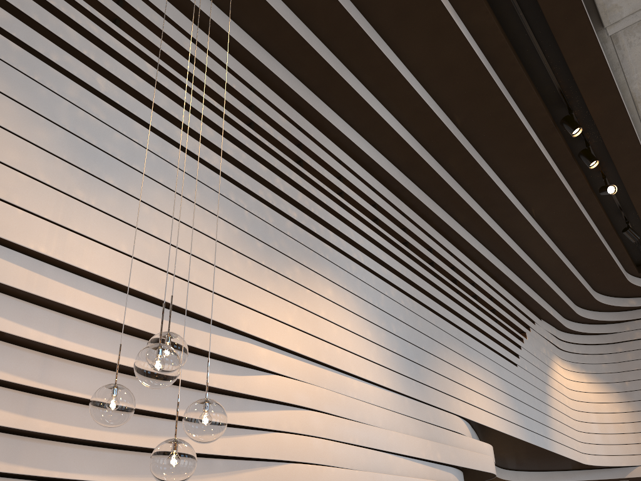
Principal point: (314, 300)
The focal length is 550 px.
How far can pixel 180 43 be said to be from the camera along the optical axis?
12.6ft

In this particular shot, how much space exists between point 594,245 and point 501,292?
1.65 meters

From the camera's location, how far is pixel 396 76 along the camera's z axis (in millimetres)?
5068

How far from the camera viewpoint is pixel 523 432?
22.9 ft

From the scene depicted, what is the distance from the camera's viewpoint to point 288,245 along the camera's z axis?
407 cm

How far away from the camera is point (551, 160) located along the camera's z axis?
21.7ft

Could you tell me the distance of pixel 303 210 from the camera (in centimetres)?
446

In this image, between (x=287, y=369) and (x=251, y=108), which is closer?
(x=287, y=369)

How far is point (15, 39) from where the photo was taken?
274 cm

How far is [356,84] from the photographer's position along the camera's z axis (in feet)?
16.4

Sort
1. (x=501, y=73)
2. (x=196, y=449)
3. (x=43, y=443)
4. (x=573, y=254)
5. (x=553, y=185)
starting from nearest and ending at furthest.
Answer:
(x=43, y=443) → (x=196, y=449) → (x=501, y=73) → (x=553, y=185) → (x=573, y=254)

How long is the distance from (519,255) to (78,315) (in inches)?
258

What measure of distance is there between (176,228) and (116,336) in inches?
29.1

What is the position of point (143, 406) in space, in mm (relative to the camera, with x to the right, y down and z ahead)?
(-916, 570, 2955)

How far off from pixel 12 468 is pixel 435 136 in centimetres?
491

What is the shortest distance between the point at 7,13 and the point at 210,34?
1.76m

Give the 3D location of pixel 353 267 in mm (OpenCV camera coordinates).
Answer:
(344, -285, 4752)

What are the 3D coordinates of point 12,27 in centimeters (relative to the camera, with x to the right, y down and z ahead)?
(-149, -135, 272)

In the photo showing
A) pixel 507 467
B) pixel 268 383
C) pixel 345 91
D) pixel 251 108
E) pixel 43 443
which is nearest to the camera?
pixel 43 443

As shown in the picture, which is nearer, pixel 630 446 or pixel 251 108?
pixel 251 108

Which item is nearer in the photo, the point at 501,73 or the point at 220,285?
the point at 220,285

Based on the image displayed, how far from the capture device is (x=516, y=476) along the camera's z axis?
9358mm

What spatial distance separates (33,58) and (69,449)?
77.3 inches
